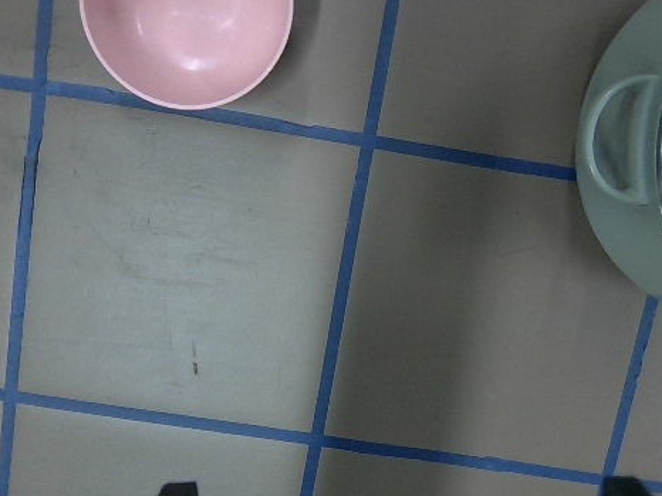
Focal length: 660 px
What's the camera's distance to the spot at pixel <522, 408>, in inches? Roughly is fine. 20in
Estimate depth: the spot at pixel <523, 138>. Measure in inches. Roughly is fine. 19in
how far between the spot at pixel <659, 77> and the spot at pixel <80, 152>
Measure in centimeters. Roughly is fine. 39cm
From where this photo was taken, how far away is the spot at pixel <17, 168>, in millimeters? 486mm
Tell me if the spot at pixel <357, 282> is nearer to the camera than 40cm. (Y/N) N
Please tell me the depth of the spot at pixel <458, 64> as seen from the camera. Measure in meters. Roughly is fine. 0.48m
